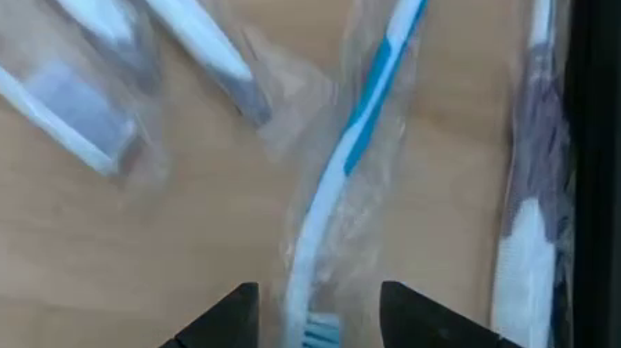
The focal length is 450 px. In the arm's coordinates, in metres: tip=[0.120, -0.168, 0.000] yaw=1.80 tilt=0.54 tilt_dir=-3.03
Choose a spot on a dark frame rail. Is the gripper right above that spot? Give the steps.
Dark frame rail: pixel (618, 166)
Where the gripper would land: (312, 298)
Gap right in the image ≈ 0.083 m
Gap up in the image ≈ 0.036 m
Image right, in the arm's axes = (cos(yaw), sin(yaw)) = (cos(1.80), sin(1.80)) = (-0.227, 0.974)
Image up, in the arm's axes = (-sin(yaw), cos(yaw)) = (-0.974, -0.227)
Move = gap right · image right + gap up · image up = 0.083 · (-0.227, 0.974) + 0.036 · (-0.974, -0.227) = (-0.054, 0.073) m
Goal = tip + move = (0.120, -0.168) + (-0.054, 0.073) = (0.066, -0.095) m
Distance to move = √((-0.054)² + 0.073²) = 0.091 m
Lined up (within 0.02 m)? 0.091 ≥ 0.02, so no
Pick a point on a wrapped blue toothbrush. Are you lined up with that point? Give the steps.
Wrapped blue toothbrush: pixel (345, 166)
Where the gripper would land: (312, 298)
Gap right in the image ≈ 0.008 m
Gap up in the image ≈ 0.035 m
Image right, in the arm's axes = (cos(yaw), sin(yaw)) = (cos(1.80), sin(1.80)) = (-0.227, 0.974)
Image up, in the arm's axes = (-sin(yaw), cos(yaw)) = (-0.974, -0.227)
Move = gap right · image right + gap up · image up = 0.008 · (-0.227, 0.974) + 0.035 · (-0.974, -0.227) = (-0.036, 0.000) m
Goal = tip + move = (0.120, -0.168) + (-0.036, 0.000) = (0.084, -0.168) m
Distance to move = √((-0.036)² + 0.000²) = 0.036 m
Lined up (within 0.02 m)? 0.036 ≥ 0.02, so no
